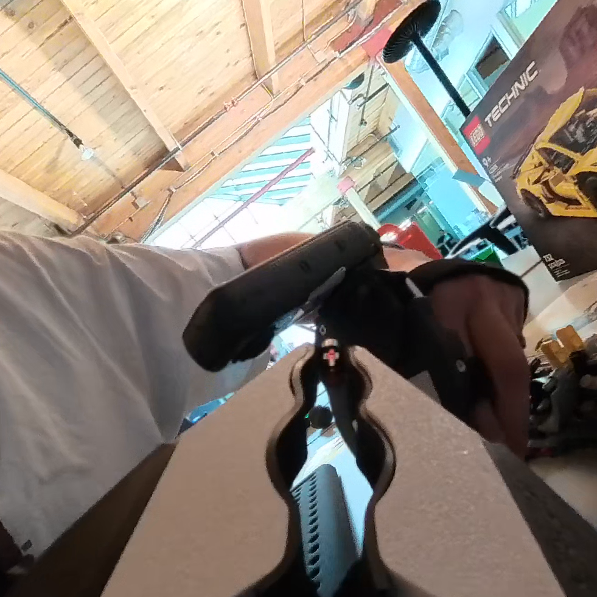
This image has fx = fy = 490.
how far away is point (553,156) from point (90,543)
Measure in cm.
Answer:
65.5 centimetres
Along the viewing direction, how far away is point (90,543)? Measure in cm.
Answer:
7.2 centimetres
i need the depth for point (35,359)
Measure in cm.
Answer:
35.4 centimetres
